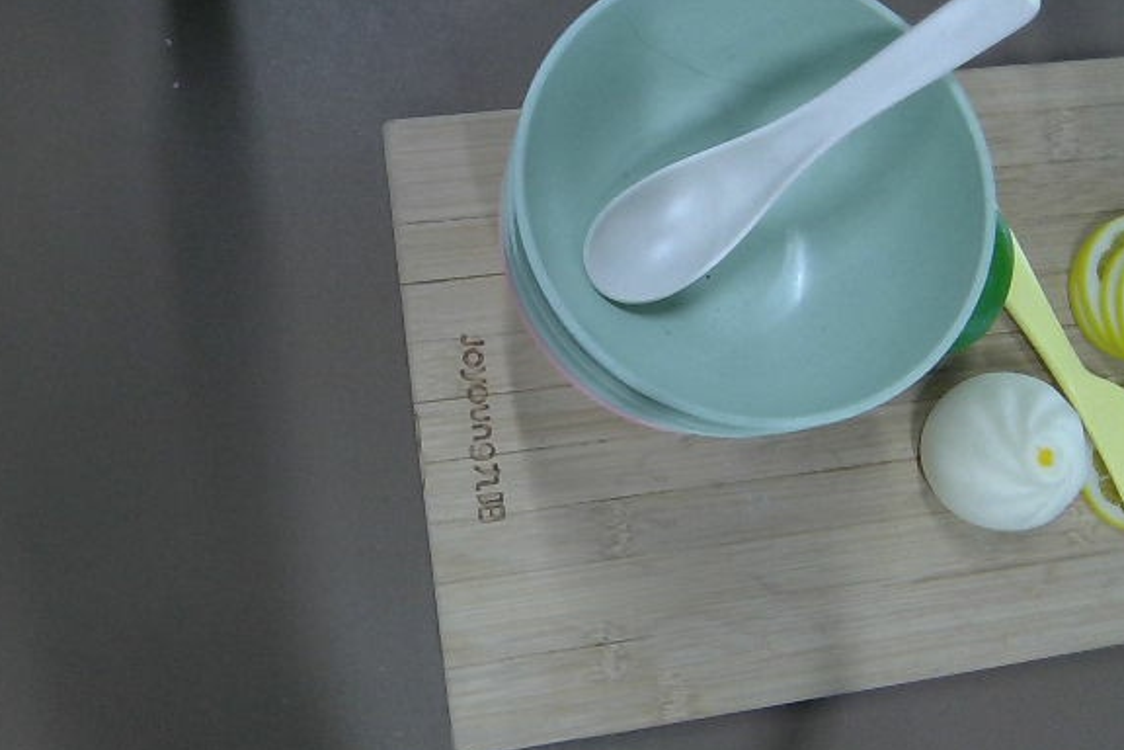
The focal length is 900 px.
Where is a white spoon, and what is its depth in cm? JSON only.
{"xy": [771, 163], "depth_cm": 27.4}
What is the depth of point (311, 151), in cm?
35.1
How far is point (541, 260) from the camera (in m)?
0.24
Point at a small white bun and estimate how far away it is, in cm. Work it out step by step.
Location: (1005, 452)
Edge pixels: (947, 509), (1061, 396)
Span in pixels = √((1061 − 947)² + (509 − 396)²) = 161 px
Real span ≈ 5.9 cm
Depth = focal length × real span ÷ span in pixels = 900 × 5.9 ÷ 161 = 33.0 cm
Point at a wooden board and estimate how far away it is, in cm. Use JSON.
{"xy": [674, 612], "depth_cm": 34.3}
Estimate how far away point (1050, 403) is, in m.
0.34
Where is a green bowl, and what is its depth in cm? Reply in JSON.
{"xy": [869, 280], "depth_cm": 28.3}
